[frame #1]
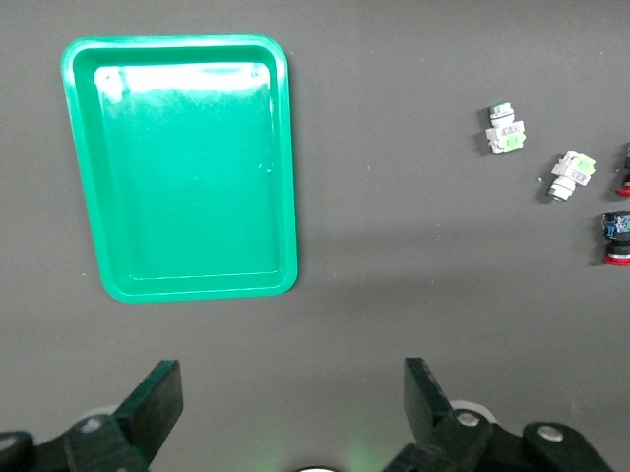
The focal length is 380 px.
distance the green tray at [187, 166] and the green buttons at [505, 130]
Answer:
430 mm
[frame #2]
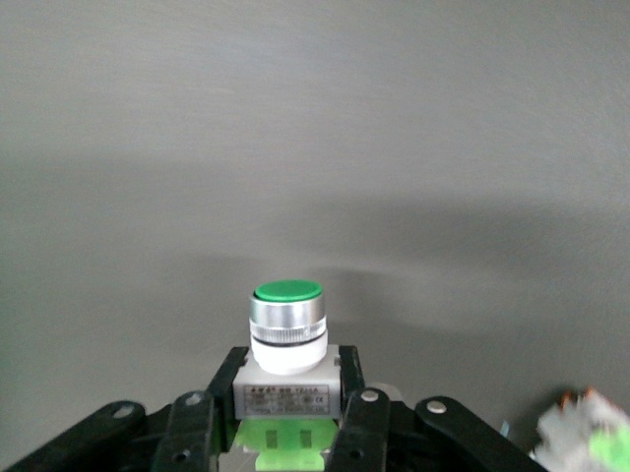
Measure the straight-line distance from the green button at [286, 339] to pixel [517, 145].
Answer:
140 mm
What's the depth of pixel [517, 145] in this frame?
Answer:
178 mm
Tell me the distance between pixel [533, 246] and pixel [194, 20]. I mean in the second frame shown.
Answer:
198 mm
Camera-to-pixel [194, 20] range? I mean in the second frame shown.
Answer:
179 mm
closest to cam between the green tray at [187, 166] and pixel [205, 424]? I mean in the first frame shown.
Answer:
The green tray at [187, 166]
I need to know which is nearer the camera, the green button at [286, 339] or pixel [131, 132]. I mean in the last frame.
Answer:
The green button at [286, 339]
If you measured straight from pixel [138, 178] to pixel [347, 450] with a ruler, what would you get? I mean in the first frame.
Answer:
552 mm
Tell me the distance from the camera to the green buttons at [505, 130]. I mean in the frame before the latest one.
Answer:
510 mm
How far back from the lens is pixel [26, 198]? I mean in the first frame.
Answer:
509 mm
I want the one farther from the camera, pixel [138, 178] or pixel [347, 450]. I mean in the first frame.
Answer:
Pixel [347, 450]
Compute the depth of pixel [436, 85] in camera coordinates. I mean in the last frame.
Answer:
175 mm
